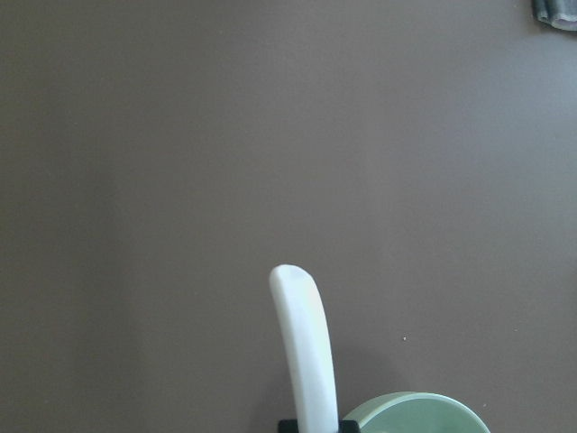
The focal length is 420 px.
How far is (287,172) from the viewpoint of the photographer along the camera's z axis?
0.315 metres

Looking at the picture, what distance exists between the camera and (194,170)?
29.5 cm

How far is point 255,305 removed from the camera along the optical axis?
0.968ft

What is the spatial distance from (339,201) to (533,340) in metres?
0.215

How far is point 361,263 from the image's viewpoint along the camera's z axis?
12.77 inches

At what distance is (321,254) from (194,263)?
9.4 centimetres

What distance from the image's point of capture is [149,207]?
0.282 metres

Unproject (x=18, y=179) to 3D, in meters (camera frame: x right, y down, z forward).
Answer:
(-0.169, -0.025, 0.261)

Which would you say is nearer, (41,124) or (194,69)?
(41,124)

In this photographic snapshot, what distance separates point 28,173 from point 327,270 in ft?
0.691

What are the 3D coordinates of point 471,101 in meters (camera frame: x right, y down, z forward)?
(0.164, -0.106, 0.378)

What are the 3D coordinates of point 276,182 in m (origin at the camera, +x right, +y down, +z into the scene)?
(-0.009, -0.027, 0.312)

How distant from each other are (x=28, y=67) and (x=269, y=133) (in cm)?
16.4

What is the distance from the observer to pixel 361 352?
1.032 ft

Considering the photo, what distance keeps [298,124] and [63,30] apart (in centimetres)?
17.3

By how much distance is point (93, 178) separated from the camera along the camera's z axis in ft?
0.899

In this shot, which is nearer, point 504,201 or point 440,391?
point 440,391

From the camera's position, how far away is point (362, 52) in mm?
350

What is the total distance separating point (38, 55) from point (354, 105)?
22.8cm

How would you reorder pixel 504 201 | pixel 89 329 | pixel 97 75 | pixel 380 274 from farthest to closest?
pixel 504 201 > pixel 380 274 > pixel 97 75 > pixel 89 329

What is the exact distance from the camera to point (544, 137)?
0.400 m

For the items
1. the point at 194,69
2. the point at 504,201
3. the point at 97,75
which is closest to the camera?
the point at 97,75
